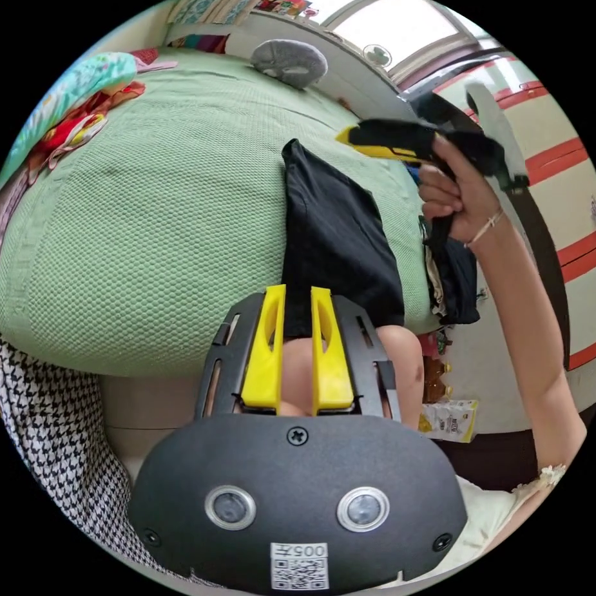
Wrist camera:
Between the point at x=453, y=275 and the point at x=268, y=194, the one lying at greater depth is the point at x=453, y=275.
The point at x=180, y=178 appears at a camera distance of 20.6 cm.
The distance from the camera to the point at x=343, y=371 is 7.3 cm.
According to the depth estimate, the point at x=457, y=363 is 104.1 cm from the camera.
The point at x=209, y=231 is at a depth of 22.6 cm.
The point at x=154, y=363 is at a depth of 18.3 cm.
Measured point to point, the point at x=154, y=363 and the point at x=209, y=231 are 19.4 cm apart.
